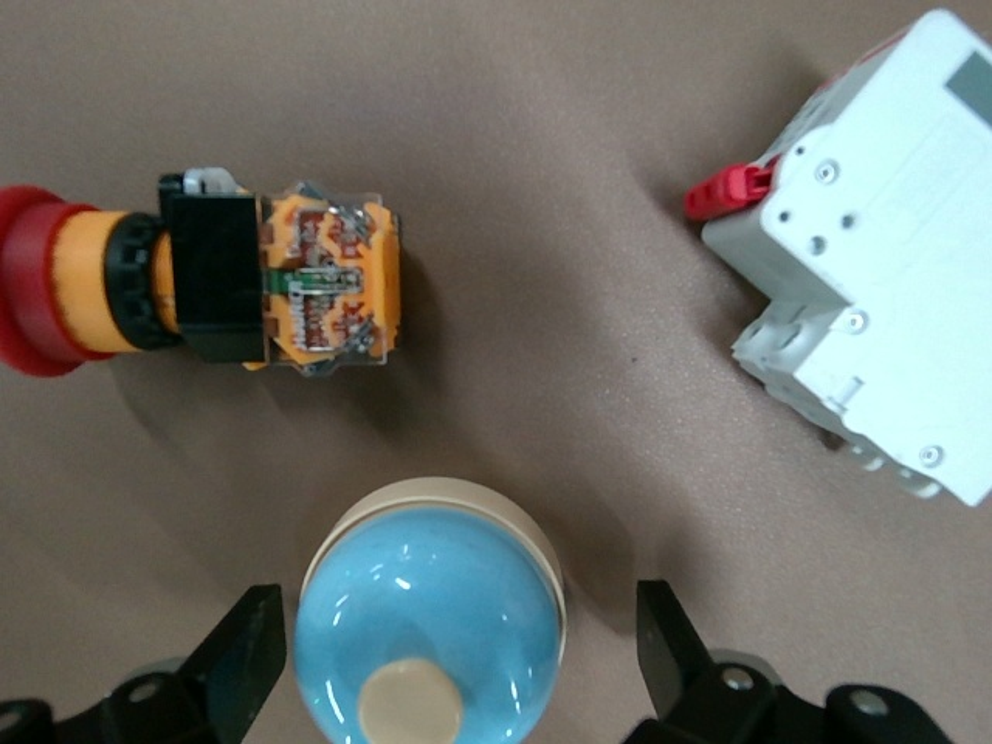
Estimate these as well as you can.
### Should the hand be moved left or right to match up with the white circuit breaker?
right

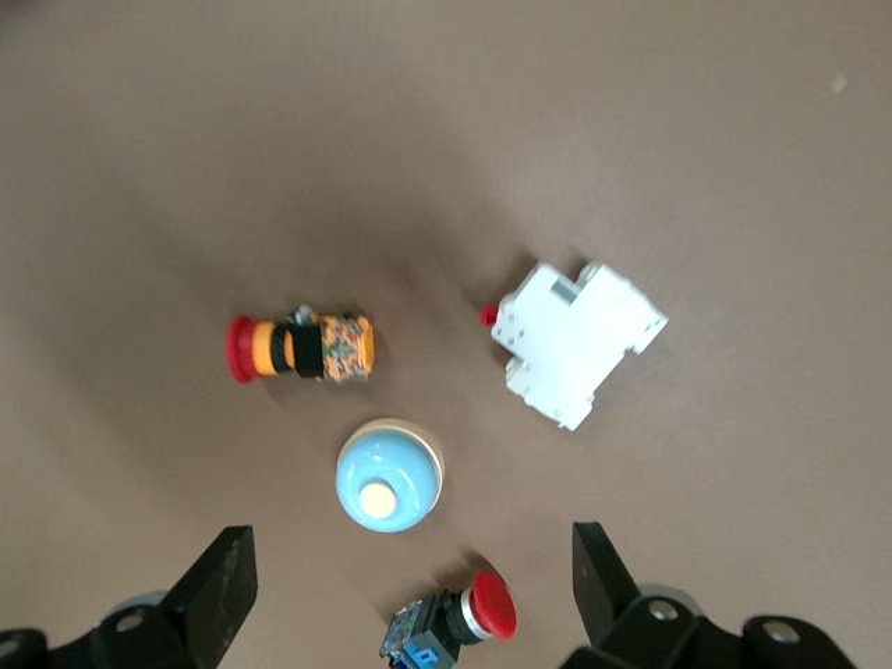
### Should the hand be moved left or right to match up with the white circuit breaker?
right

